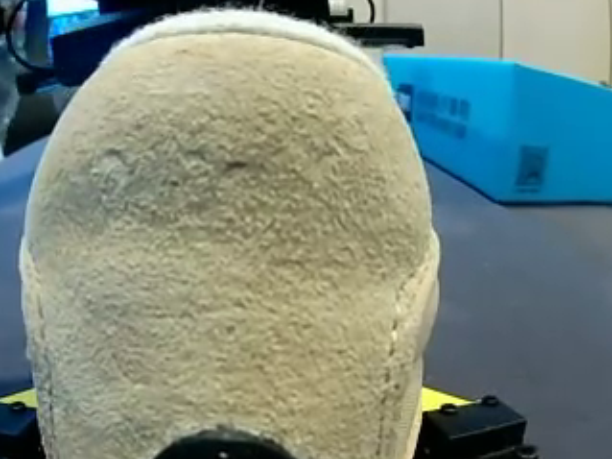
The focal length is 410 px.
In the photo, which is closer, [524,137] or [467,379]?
[467,379]

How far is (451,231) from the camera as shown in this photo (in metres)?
0.313

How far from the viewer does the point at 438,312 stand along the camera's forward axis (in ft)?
0.687

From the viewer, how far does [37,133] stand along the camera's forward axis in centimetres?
188.3

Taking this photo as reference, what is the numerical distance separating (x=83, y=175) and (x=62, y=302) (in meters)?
0.022

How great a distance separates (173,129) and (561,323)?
0.758ft

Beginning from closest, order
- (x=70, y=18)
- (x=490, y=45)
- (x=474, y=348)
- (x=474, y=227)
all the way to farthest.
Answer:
1. (x=474, y=348)
2. (x=474, y=227)
3. (x=70, y=18)
4. (x=490, y=45)

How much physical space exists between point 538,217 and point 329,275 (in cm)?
37.3

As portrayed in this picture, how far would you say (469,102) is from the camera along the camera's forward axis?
0.417 metres

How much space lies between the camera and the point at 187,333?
0.184 feet

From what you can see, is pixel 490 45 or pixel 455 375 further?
pixel 490 45

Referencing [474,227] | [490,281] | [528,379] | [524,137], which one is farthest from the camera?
[524,137]

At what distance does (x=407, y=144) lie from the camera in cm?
7.0

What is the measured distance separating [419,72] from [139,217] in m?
0.551

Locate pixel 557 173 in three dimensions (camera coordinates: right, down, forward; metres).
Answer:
(0.280, -0.059, 0.381)

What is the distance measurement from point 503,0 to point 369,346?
280.4cm

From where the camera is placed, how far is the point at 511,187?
376mm

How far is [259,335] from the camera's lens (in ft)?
0.190

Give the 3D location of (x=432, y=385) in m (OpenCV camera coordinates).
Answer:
(0.056, 0.065, 0.158)

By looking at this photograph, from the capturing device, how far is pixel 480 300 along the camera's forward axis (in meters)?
0.220

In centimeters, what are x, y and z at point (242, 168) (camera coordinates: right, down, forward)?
(-0.9, -0.9, 5.7)

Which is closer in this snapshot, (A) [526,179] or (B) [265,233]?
(B) [265,233]

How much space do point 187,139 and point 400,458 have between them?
2.70 inches
